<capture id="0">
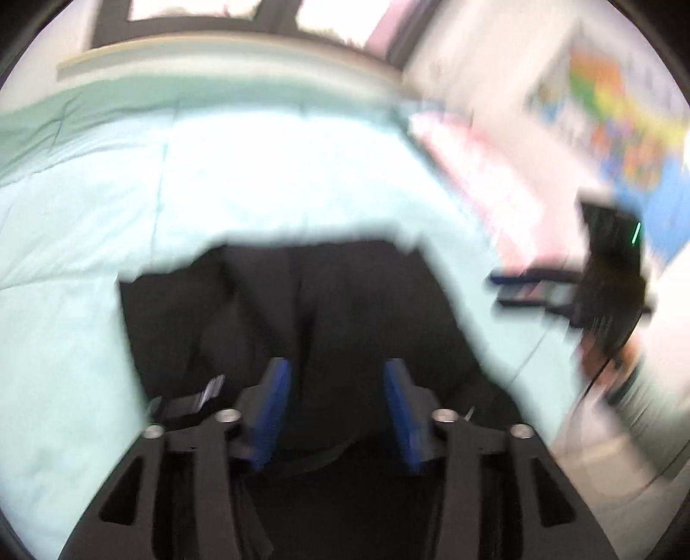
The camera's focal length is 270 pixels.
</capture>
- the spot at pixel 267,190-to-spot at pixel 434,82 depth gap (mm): 383
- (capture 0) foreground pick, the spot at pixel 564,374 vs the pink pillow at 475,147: spot at pixel 564,374
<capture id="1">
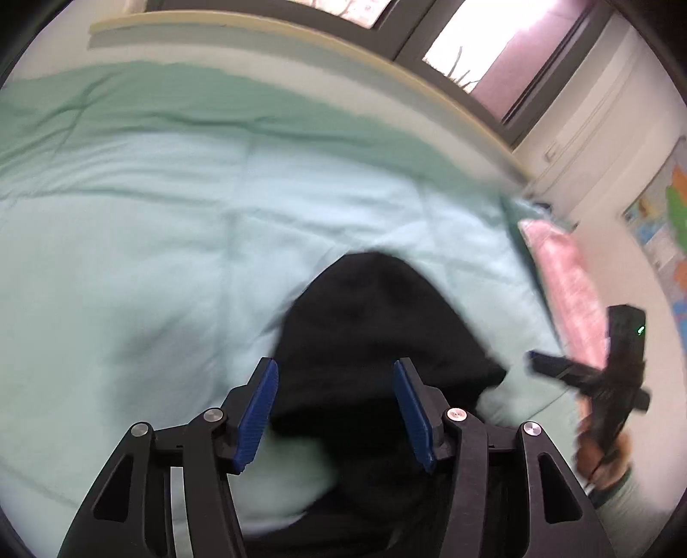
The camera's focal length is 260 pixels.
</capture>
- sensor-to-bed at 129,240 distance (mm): 170
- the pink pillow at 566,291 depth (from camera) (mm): 507
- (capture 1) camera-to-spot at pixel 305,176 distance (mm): 327
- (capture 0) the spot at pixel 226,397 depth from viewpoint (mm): 209
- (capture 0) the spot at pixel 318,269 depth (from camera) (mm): 319
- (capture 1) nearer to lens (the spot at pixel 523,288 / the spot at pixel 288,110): spot at pixel 288,110
